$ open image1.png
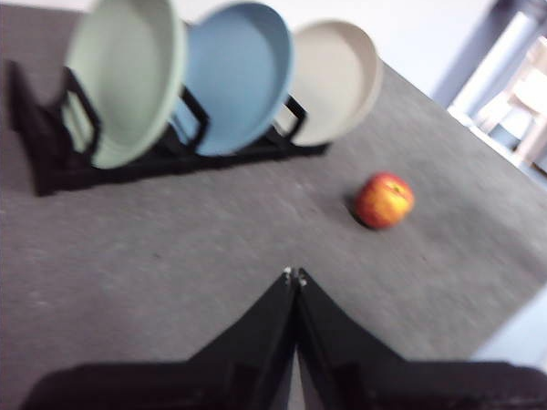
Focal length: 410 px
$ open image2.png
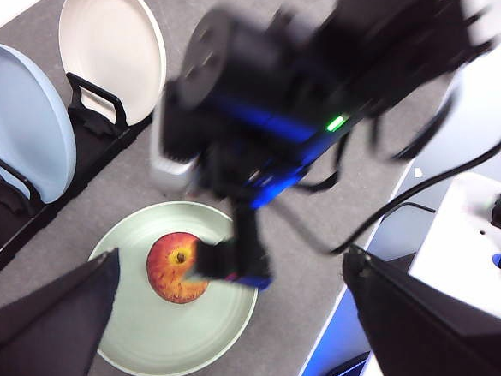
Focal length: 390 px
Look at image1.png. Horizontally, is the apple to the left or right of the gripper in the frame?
right
